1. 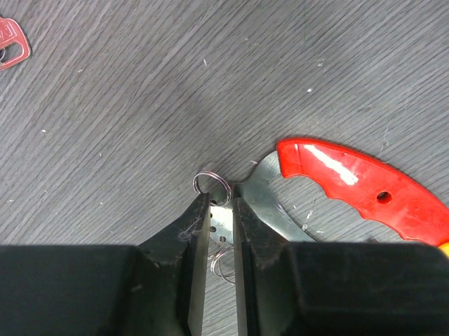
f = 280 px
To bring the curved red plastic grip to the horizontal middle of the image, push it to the left.
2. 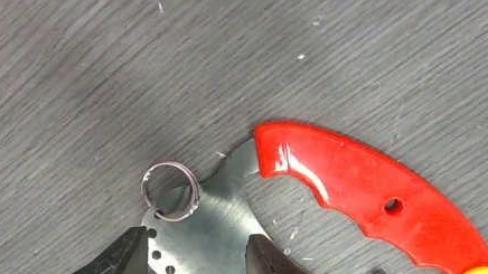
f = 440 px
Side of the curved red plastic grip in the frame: right.
